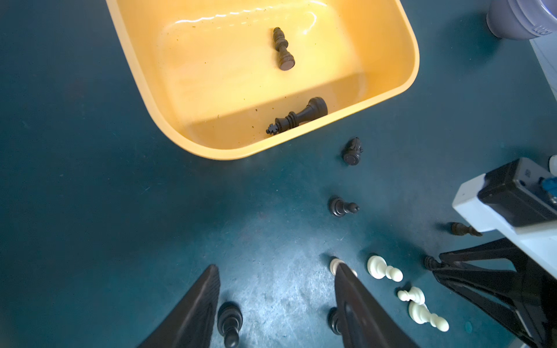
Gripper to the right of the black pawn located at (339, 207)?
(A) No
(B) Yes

A

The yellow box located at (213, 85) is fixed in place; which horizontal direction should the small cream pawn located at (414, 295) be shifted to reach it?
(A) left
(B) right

A

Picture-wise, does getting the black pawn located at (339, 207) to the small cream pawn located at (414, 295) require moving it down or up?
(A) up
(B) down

B

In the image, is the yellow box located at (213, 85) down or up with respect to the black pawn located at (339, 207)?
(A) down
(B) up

B

